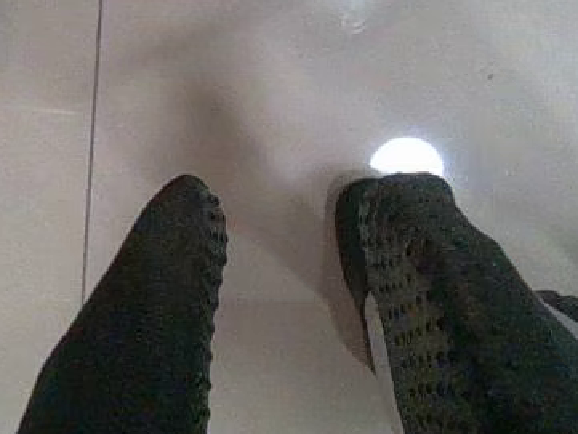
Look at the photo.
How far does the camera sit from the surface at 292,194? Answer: roughly 60.3 centimetres
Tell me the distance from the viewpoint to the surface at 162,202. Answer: roughly 9.5 centimetres
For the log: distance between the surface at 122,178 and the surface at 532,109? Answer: roughly 37.8 centimetres
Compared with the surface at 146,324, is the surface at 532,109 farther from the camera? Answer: yes
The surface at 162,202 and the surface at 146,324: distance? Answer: roughly 3.2 centimetres
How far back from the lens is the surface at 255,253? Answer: roughly 61.0 centimetres
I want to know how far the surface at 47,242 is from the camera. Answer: roughly 62.4 centimetres
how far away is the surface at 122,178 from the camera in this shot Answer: roughly 61.0 centimetres
